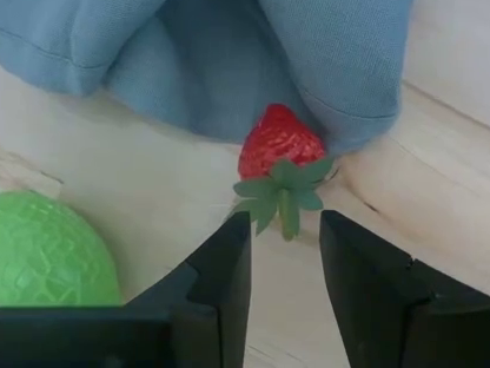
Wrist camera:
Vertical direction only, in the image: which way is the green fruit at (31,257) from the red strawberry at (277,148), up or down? Down
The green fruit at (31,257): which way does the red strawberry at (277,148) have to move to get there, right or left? Left
